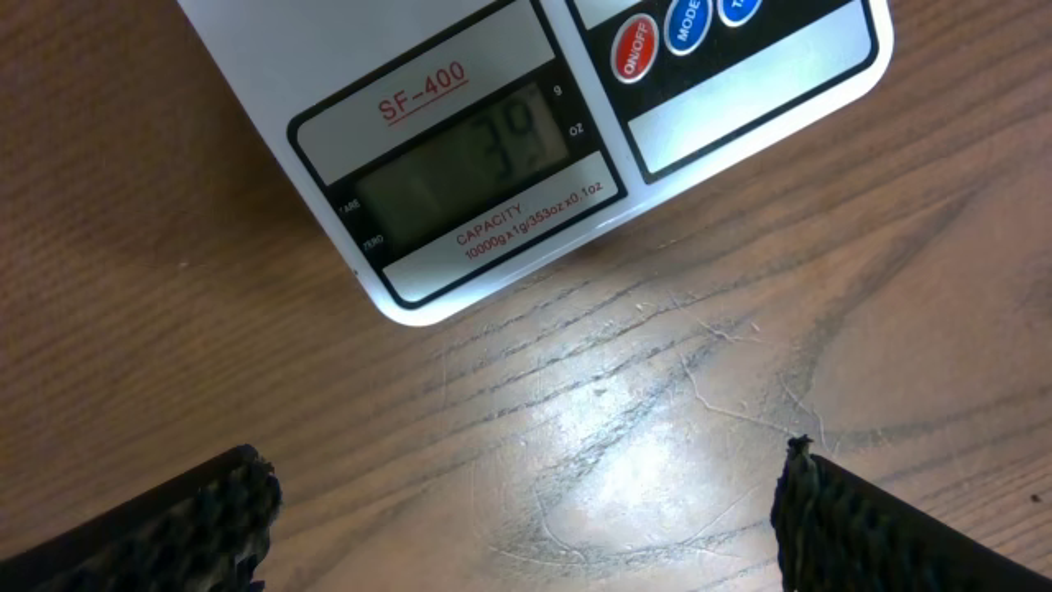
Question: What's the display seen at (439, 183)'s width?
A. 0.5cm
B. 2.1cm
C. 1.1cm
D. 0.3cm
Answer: B. 2.1cm

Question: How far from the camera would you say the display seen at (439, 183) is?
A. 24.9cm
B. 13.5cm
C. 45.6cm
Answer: B. 13.5cm

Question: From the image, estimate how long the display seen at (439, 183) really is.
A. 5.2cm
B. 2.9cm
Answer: A. 5.2cm

